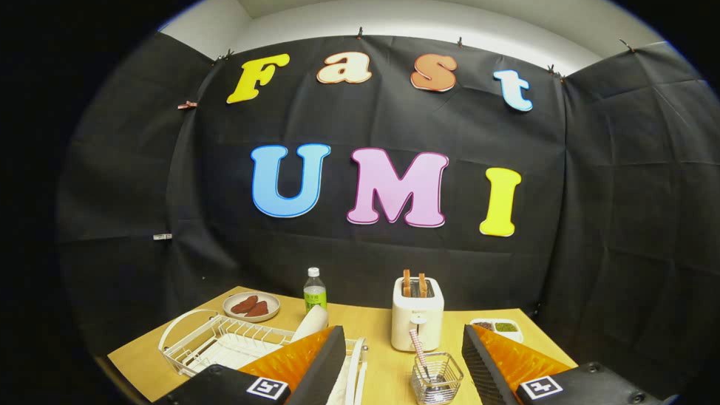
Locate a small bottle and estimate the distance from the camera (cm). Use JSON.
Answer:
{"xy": [314, 291], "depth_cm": 59.8}

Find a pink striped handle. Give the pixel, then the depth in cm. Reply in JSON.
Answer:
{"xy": [418, 349], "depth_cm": 35.7}

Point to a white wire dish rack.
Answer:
(205, 340)

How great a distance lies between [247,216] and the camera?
36.36 inches

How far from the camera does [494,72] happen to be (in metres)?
0.868

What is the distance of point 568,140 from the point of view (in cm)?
79.8

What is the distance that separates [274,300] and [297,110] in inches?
32.70

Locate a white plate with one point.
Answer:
[312,321]

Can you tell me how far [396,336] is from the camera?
0.495 metres

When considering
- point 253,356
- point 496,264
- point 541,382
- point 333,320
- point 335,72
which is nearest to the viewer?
point 541,382

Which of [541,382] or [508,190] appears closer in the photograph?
[541,382]

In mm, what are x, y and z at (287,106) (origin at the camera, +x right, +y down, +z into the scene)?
(-325, -471, 924)

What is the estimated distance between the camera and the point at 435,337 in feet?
1.553

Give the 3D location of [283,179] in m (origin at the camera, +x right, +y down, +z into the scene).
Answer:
(-0.297, -0.108, 0.903)

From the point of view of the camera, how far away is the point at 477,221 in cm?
83.2

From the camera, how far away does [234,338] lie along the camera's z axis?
48.7cm

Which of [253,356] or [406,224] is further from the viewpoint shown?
[406,224]

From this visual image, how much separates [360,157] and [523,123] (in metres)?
0.730

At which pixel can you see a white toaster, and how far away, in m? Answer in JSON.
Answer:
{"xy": [416, 314], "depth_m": 0.480}

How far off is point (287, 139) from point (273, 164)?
123 millimetres

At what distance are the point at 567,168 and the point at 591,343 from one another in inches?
34.98

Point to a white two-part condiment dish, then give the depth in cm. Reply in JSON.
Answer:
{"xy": [497, 326], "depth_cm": 54.4}

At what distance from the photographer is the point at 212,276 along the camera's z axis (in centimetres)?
94.7
